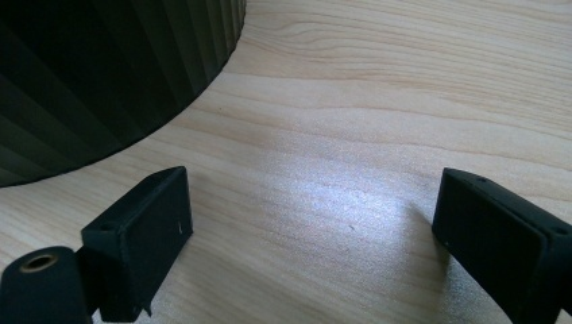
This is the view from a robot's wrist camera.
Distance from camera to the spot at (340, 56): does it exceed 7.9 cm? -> yep
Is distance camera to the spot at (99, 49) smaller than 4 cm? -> nope
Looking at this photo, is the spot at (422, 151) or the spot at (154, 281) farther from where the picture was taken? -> the spot at (422, 151)
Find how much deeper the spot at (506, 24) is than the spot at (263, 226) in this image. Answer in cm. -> 4.8 cm
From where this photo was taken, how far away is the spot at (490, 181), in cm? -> 7.6 cm
